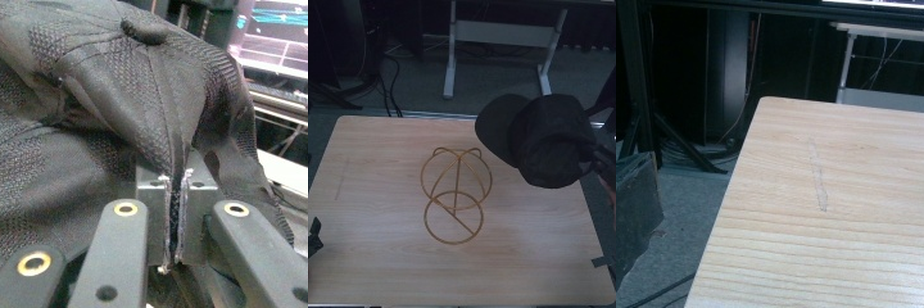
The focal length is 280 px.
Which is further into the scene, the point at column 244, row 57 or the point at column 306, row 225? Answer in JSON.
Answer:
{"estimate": "point at column 306, row 225"}
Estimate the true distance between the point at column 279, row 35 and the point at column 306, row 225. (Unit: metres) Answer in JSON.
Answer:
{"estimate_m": 1.18}
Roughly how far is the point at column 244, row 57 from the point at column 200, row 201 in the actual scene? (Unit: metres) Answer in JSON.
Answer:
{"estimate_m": 1.61}
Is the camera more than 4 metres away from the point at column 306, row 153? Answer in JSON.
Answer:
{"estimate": false}
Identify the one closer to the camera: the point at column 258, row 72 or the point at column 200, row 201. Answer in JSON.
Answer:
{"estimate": "point at column 200, row 201"}
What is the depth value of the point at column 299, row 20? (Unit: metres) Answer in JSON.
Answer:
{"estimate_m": 1.35}
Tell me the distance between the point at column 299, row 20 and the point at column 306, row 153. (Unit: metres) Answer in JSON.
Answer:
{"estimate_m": 0.82}
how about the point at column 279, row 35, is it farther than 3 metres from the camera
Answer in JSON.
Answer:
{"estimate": false}
